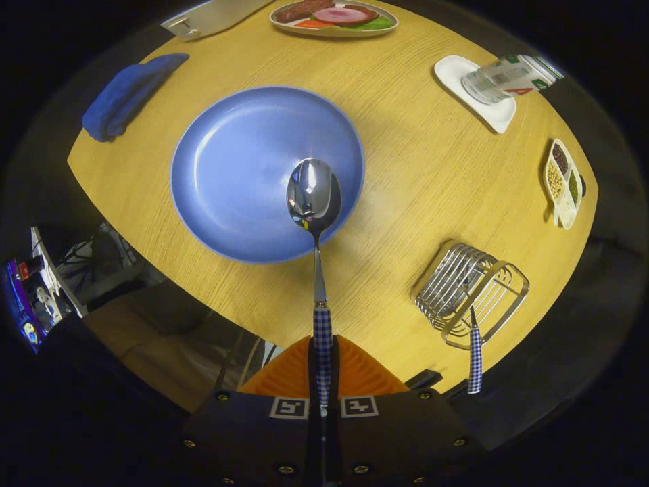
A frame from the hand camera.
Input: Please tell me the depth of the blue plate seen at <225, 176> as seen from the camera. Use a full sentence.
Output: Relative to the camera, the blue plate seen at <225, 176> sits at a depth of 8.5 in.
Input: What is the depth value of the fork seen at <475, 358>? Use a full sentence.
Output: The fork seen at <475, 358> lies at roughly 6.0 in from the camera.
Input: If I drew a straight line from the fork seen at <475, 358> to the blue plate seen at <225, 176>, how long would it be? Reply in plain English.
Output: Straight-line distance, the fork seen at <475, 358> to the blue plate seen at <225, 176>: 13.5 in.
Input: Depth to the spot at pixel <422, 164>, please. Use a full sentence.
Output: The spot at pixel <422, 164> has a depth from the camera of 8.7 in.
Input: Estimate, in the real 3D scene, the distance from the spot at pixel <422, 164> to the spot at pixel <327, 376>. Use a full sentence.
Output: distance from the spot at pixel <422, 164> to the spot at pixel <327, 376> is roughly 9.8 in
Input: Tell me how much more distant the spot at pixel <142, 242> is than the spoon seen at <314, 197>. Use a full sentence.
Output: The depth offset of the spot at pixel <142, 242> relative to the spoon seen at <314, 197> is 2.9 in.
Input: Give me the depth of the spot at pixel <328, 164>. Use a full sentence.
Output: The spot at pixel <328, 164> lies at roughly 8.4 in from the camera.
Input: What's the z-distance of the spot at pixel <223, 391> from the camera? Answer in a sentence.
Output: The distance from the camera to the spot at pixel <223, 391> comes out to 2.4 in.
